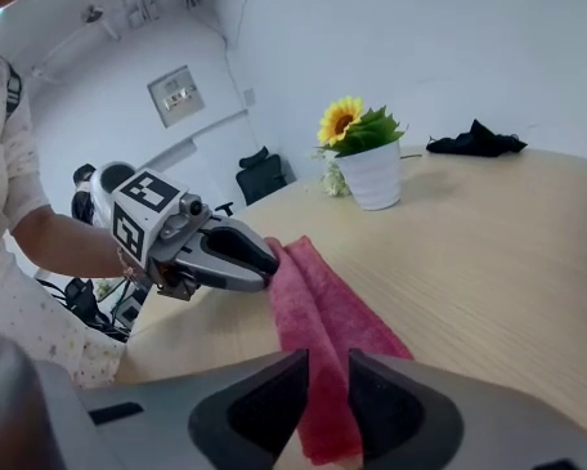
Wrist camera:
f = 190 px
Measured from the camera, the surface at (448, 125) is 18 in away.
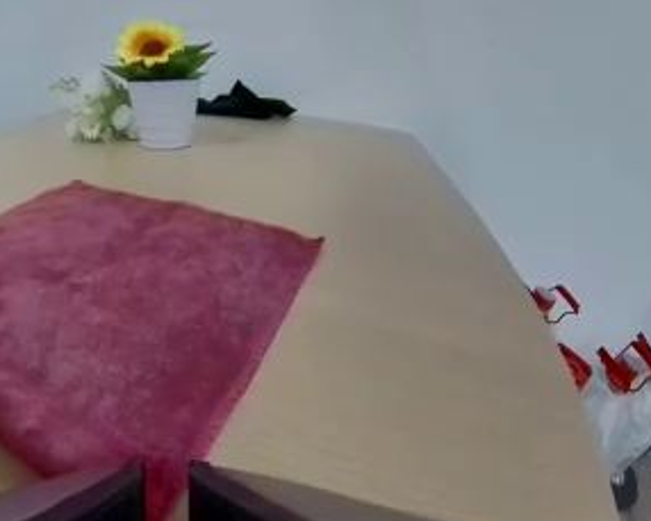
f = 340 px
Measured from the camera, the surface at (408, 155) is 26 in away.
